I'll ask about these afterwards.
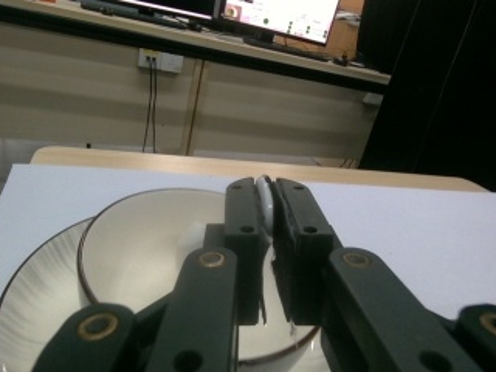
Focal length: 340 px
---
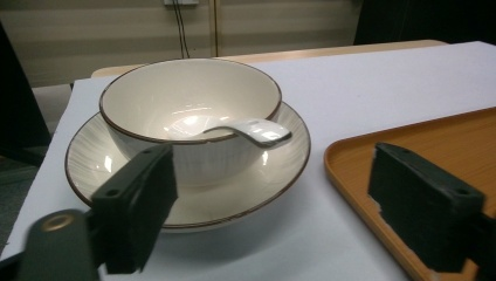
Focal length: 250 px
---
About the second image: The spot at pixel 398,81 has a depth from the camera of 1.2 feet.
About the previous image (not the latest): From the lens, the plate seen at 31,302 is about 0.5 feet away.
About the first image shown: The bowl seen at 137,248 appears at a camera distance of 0.6 feet.
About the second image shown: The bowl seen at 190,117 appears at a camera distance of 0.7 feet.
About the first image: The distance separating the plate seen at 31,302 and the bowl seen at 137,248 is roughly 0.2 feet.
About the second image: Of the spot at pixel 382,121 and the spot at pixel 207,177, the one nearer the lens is the spot at pixel 207,177.
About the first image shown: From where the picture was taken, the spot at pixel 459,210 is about 1.6 feet away.
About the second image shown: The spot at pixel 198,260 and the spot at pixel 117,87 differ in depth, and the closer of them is the spot at pixel 198,260.
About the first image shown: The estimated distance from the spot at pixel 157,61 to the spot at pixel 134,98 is 0.6 feet.
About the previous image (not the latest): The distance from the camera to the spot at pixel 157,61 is 4.1 feet.
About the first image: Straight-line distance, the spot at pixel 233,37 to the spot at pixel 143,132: 2.2 feet.
